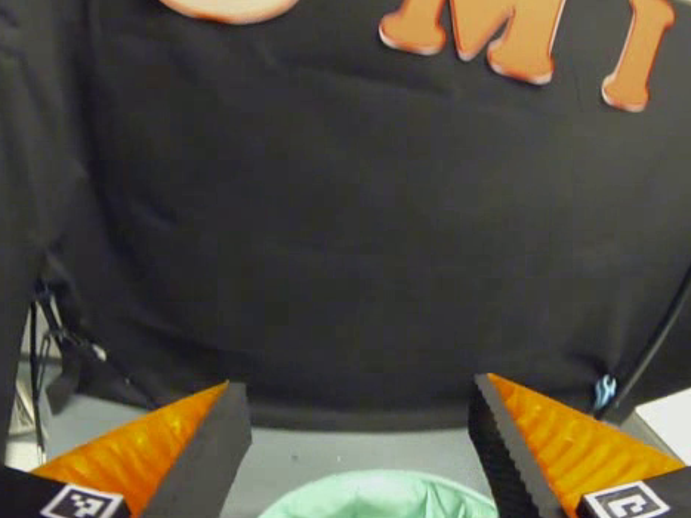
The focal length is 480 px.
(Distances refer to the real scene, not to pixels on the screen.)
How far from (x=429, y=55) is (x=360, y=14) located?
16.4 centimetres

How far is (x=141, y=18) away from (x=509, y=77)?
2.434 feet

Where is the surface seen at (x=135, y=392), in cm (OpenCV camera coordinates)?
(-62.9, 48.5, 129.7)

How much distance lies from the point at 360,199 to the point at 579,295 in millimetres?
759

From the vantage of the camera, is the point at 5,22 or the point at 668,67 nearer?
the point at 5,22

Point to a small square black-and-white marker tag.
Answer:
(625, 506)

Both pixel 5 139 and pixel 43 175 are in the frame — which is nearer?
pixel 5 139

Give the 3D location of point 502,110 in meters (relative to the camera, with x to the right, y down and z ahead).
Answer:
(0.329, -0.343, 0.901)

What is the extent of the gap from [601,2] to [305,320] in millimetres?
1100

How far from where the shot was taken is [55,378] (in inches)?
46.89

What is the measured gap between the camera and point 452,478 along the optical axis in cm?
124.2

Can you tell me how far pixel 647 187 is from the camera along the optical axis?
1076mm

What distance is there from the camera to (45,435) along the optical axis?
1.079m

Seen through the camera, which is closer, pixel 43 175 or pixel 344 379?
pixel 43 175

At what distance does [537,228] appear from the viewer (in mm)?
1100

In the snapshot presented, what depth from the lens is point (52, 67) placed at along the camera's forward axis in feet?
2.371

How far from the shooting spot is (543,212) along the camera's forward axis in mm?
1075

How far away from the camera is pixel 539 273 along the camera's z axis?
1.191 meters
